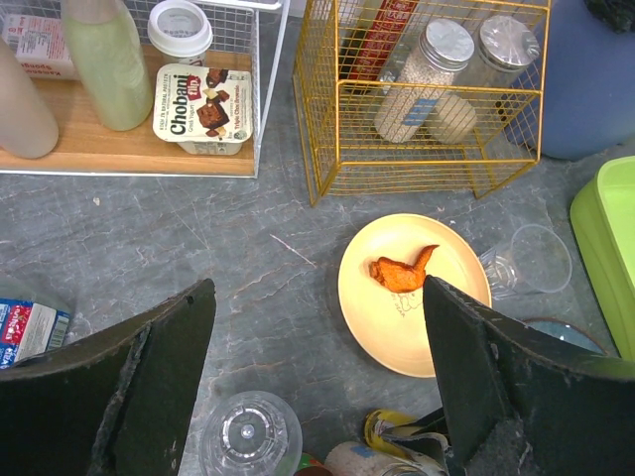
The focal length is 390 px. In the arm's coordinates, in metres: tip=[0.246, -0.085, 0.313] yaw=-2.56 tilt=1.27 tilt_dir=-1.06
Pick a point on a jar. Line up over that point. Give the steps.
Jar: at (508, 47)
Where the gripper would land: (256, 360)
Gap right in the picture ≈ 0.228 m
Gap up in the picture ≈ 0.301 m
Picture right, in the arm's axes = (cos(yaw), sin(yaw)) = (cos(-2.56), sin(-2.56)) = (-0.836, -0.549)
Picture up, in the arm's axes = (-sin(yaw), cos(yaw)) = (0.549, -0.836)
Move = gap right × picture right + gap up × picture up = 0.228 × (-0.836, -0.549) + 0.301 × (0.549, -0.836) = (-0.025, -0.377) m
Goal = tip + move = (0.246, -0.085) + (-0.025, -0.377) = (0.221, -0.462) m
Distance to move = √((-0.025)² + (-0.377)²) = 0.378 m
Lined up already (within 0.02 m)? 0.378 ≥ 0.02, so no
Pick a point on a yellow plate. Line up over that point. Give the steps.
Yellow plate: at (384, 319)
Where the gripper would land: (256, 360)
Gap right in the picture ≈ 0.148 m
Gap up in the picture ≈ 0.049 m
Picture right, in the arm's axes = (cos(yaw), sin(yaw)) = (cos(-2.56), sin(-2.56)) = (-0.836, -0.549)
Picture up, in the arm's axes = (-sin(yaw), cos(yaw)) = (0.549, -0.836)
Move = gap right × picture right + gap up × picture up = 0.148 × (-0.836, -0.549) + 0.049 × (0.549, -0.836) = (-0.097, -0.122) m
Goal = tip + move = (0.246, -0.085) + (-0.097, -0.122) = (0.149, -0.207) m
Distance to move = √((-0.097)² + (-0.122)²) = 0.156 m
Lined up already (within 0.02 m)? 0.156 ≥ 0.02, so no
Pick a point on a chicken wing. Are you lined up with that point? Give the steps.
Chicken wing: at (398, 277)
Where the gripper would land: (256, 360)
Gap right in the picture ≈ 0.161 m
Gap up in the picture ≈ 0.097 m
Picture right, in the arm's axes = (cos(yaw), sin(yaw)) = (cos(-2.56), sin(-2.56)) = (-0.836, -0.549)
Picture up, in the arm's axes = (-sin(yaw), cos(yaw)) = (0.549, -0.836)
Move = gap right × picture right + gap up × picture up = 0.161 × (-0.836, -0.549) + 0.097 × (0.549, -0.836) = (-0.081, -0.169) m
Goal = tip + move = (0.246, -0.085) + (-0.081, -0.169) = (0.165, -0.254) m
Distance to move = √((-0.081)² + (-0.169)²) = 0.187 m
Lined up (within 0.02 m)? 0.187 ≥ 0.02, so no
